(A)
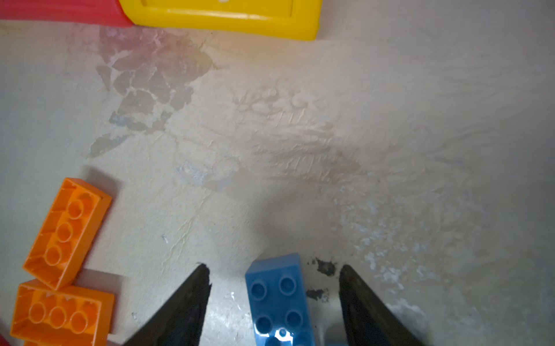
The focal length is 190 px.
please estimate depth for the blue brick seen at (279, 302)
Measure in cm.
10.7 centimeters.
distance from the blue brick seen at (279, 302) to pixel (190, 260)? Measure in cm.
6.7 centimeters.
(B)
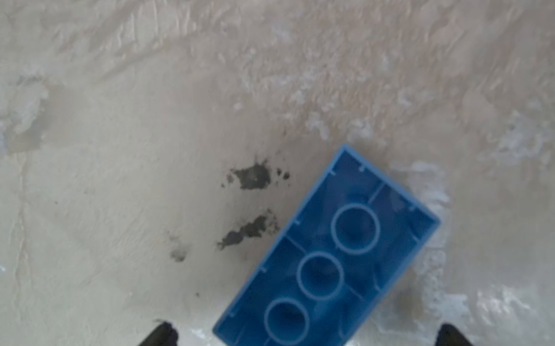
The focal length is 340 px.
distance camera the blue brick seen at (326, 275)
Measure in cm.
10.5 centimeters.
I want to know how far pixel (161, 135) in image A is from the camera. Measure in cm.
14.6 centimeters.
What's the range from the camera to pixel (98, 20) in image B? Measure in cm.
12.5 centimeters.
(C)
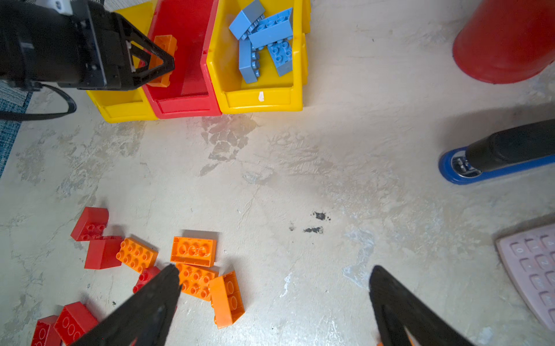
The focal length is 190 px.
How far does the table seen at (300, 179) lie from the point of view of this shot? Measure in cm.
26.2 centimeters.
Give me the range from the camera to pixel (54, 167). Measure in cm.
41.7 centimeters.
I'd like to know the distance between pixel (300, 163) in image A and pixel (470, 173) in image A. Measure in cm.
10.4 centimeters.
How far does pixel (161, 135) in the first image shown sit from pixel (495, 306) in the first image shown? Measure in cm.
23.6 centimeters.
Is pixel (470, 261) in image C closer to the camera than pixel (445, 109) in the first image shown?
No.
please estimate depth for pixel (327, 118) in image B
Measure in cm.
11.0 centimeters.
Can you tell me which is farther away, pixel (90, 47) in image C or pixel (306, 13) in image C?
Pixel (306, 13) in image C.
